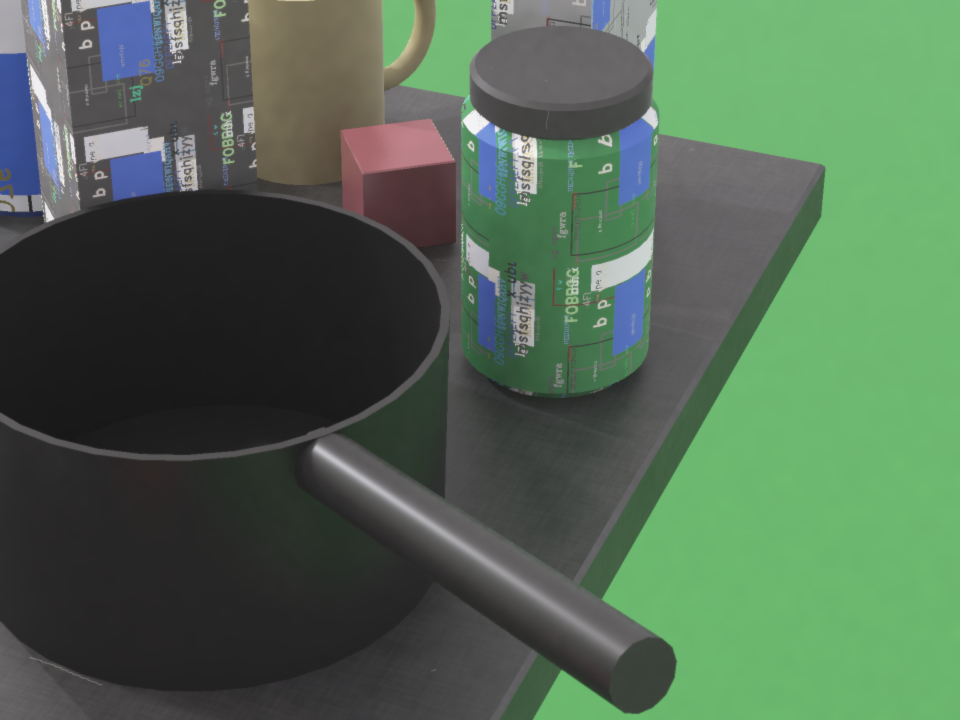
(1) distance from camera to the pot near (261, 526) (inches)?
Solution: 30.9 inches.
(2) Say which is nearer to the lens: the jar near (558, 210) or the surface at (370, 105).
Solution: The jar near (558, 210).
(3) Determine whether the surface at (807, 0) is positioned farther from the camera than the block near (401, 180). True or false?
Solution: True.
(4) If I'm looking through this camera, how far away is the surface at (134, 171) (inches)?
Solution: 35.4 inches.
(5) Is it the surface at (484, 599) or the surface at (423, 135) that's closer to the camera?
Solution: The surface at (484, 599).
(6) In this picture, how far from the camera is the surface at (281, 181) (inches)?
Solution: 43.5 inches.
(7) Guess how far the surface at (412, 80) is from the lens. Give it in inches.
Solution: 116.4 inches.
